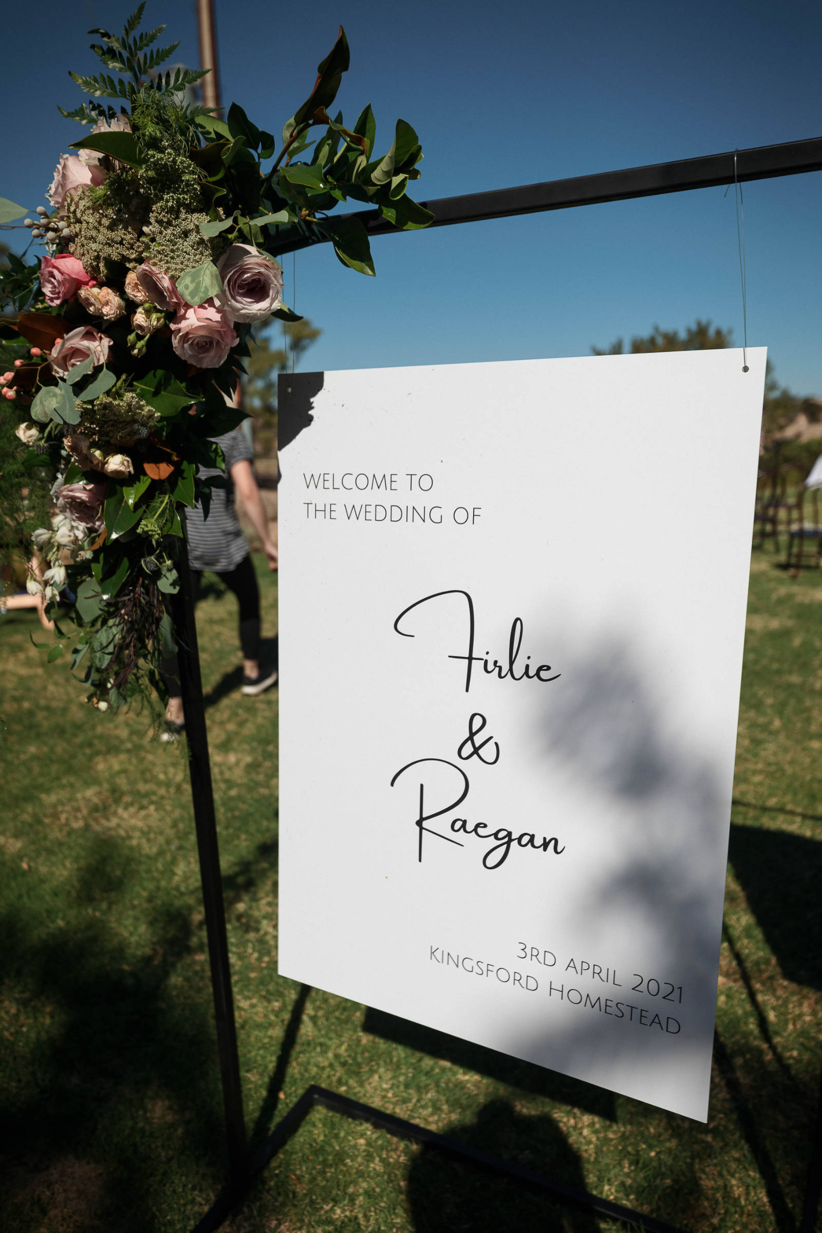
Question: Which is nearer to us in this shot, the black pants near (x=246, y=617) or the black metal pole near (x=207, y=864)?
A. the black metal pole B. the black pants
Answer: A

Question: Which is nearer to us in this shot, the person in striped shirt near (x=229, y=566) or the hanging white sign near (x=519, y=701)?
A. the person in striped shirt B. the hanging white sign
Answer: B

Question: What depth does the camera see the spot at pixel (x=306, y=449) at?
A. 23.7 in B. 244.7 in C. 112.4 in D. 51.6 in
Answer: D

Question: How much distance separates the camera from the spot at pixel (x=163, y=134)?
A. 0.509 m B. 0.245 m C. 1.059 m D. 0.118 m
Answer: C

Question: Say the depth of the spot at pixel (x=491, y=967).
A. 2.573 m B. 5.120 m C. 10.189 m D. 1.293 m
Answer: D

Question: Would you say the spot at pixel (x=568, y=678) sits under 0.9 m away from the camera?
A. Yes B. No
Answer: B

